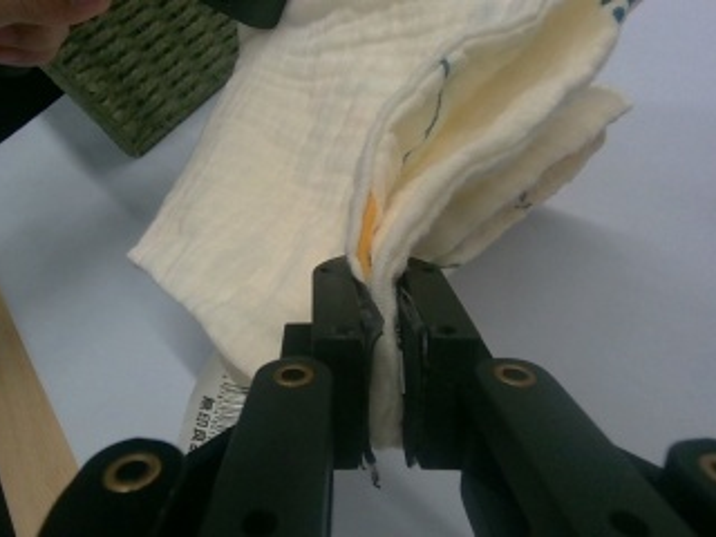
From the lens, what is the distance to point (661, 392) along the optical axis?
0.514 feet

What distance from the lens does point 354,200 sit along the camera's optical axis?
0.107 metres

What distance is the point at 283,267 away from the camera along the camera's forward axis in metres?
0.134

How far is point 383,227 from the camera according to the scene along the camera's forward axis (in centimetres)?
10.1

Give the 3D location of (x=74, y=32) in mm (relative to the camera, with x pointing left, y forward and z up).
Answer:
(175, 288, 146)

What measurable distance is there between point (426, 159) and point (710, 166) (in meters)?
0.147

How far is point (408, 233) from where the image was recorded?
100 millimetres

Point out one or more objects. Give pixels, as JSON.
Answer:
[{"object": "white care label", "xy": [213, 412]}]

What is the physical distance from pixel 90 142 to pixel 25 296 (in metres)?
0.148

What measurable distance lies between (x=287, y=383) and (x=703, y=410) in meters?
0.142

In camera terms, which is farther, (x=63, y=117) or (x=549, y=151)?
(x=63, y=117)

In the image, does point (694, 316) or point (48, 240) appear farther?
point (48, 240)

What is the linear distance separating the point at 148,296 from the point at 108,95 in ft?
0.498

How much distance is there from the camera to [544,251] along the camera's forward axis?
0.641 feet

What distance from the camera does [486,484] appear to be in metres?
0.065

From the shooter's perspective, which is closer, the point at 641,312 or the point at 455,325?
the point at 455,325

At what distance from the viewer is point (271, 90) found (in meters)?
0.175

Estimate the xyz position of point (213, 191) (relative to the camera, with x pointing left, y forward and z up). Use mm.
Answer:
(51, 170, 27)
